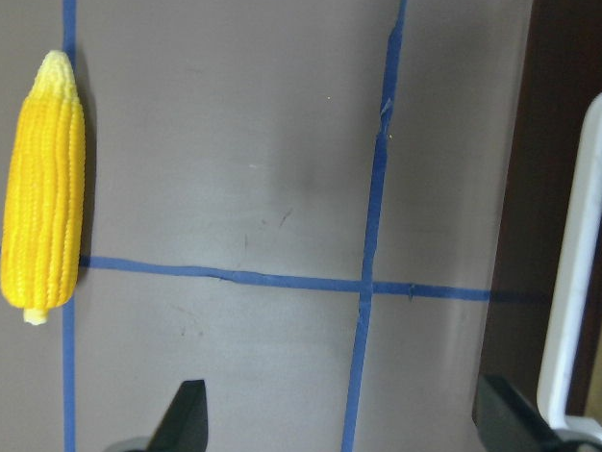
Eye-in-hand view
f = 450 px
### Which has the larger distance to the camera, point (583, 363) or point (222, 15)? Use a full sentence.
Measured from the camera, the farther of point (583, 363) and point (222, 15) is point (222, 15).

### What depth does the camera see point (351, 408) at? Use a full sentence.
Relative to the camera, point (351, 408) sits at a depth of 39.5cm.

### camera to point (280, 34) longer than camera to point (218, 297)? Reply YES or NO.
NO.

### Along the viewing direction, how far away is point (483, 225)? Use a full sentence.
In this image, the depth of point (483, 225) is roughly 35.4cm.

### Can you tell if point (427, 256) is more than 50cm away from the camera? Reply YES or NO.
NO.

